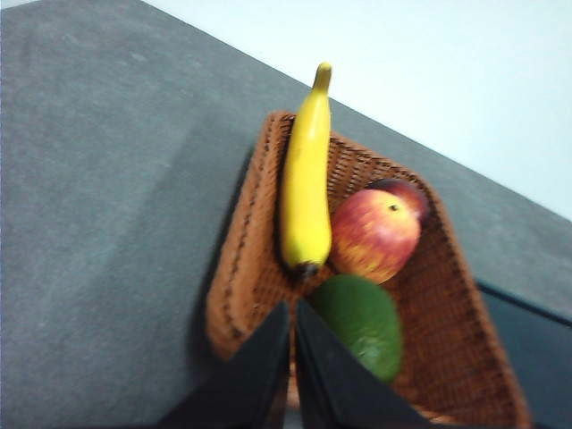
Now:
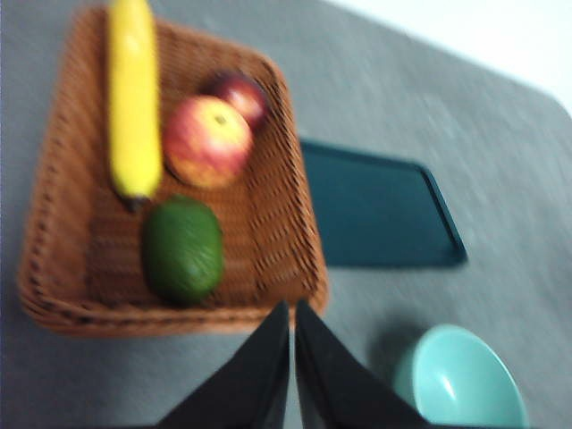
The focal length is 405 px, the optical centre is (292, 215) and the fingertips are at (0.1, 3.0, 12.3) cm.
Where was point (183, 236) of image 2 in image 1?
[363, 305]
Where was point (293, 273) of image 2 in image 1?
[475, 397]
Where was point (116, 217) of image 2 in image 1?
[276, 290]
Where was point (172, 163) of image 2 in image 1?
[338, 249]
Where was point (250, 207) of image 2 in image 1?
[408, 317]
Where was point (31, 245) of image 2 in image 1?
[226, 271]
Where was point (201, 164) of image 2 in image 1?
[372, 250]
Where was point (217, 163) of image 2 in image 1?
[388, 252]
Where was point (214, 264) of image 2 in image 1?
[392, 352]
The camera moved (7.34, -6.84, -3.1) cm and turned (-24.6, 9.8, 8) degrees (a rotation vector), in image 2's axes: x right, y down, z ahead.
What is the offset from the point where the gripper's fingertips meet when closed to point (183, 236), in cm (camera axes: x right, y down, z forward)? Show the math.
Same point in image 1: (363, 305)
Lens distortion: small
With the camera's turn undone = (363, 305) rotated by (24.6, -9.8, -8) degrees = (292, 123)
Disparity in y = 123 − 236 = -113 px
Pixels from centre = 123 − 215 = -92 px
Depth = (focal length × move down − pixels from centre × move ahead) ÷ disparity = (405 × (-6.84) − (-92) × (-3.1)) ÷ (-113) = (-2770.2 − 285.2) ÷ (-113) = -3055.4 ÷ (-113) = 27.0 cm
Right of the camera = (x − centre x) × depth ÷ focal length = (183 − 292) × 27.0 ÷ 405 = -7.3 cm
Down from the camera = (y − centre y) × depth ÷ focal length = (236 − 215) × 27.0 ÷ 405 = 1.4 cm
Offset = (right, down, depth) − fingertips = (-7.3, 1.4, 27.0) − (0.1, 3.0, 12.3) = (-7.4, -1.6, 14.7) cm
If I closed now, would that point be between the fingertips? no
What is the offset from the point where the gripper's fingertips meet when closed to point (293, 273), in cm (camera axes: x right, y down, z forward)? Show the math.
Same point in image 1: (475, 397)
Lens distortion: small
With the camera's turn undone = (475, 397) rotated by (24.6, -9.8, -8) degrees = (395, 189)
Disparity in x = 395 − 293 = 102 px
Pixels from centre = 395 − 292 = 103 px
Depth = (focal length × move right − pixels from centre × move ahead) ÷ disparity = (405 × 7.34 − 103 × (-3.1)) ÷ 102 = (2972.7 − (-319.3)) ÷ 102 = 3292 ÷ 102 = 32.3 cm
Right of the camera = (x − centre x) × depth ÷ focal length = (293 − 292) × 32.3 ÷ 405 = 0.1 cm
Down from the camera = (y − centre y) × depth ÷ focal length = (273 − 215) × 32.3 ÷ 405 = 4.6 cm
Offset = (right, down, depth) − fingertips = (0.1, 4.6, 32.3) − (0.1, 3.0, 12.3) = (0.0, 1.6, 20.0) cm
If I closed now, would that point be between the fingertips? no
